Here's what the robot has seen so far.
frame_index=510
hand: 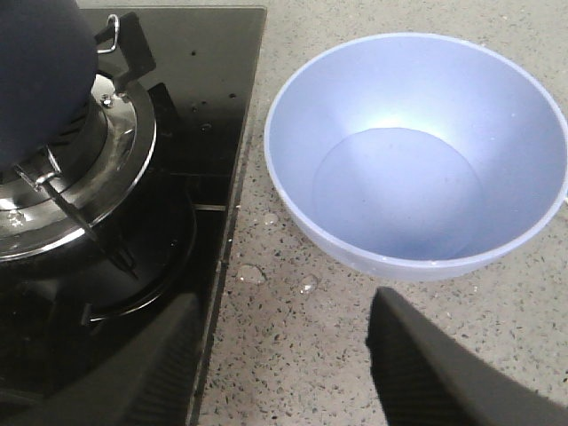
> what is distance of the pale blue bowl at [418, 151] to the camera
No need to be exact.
11 inches
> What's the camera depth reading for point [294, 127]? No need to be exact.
10 inches
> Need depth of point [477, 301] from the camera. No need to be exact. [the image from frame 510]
10 inches
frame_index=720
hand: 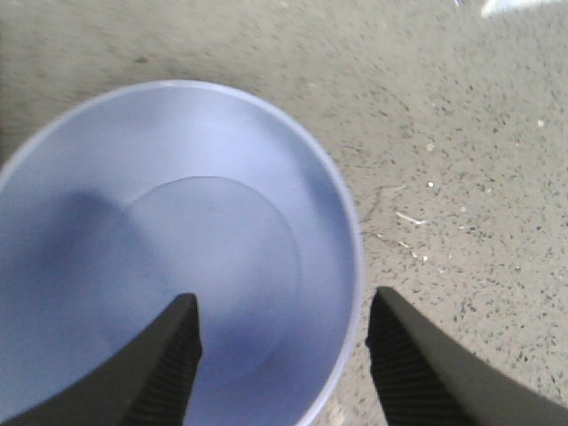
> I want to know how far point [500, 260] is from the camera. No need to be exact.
9 inches
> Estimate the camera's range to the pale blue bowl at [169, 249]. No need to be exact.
9 inches
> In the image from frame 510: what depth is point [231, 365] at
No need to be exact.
9 inches
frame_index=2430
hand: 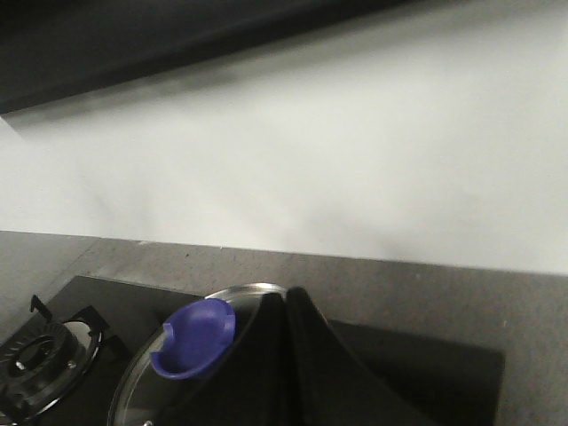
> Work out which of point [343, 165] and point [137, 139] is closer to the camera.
Point [343, 165]
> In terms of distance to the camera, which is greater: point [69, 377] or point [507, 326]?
Point [69, 377]
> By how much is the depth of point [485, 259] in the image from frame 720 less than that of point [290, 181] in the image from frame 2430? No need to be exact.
12 inches
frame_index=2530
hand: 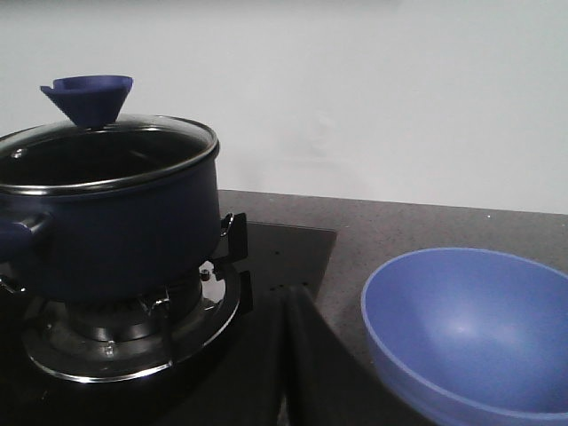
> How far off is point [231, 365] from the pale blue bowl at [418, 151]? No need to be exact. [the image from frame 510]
7 inches
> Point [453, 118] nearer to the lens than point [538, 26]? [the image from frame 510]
Yes
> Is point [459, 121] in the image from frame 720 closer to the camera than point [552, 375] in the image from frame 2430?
Yes
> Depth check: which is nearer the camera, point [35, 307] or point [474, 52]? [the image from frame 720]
Point [35, 307]
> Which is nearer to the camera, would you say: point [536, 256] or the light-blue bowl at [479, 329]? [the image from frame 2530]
The light-blue bowl at [479, 329]
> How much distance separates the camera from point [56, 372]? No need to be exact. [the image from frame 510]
9 inches
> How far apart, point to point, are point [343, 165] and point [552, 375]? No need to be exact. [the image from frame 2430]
11 inches
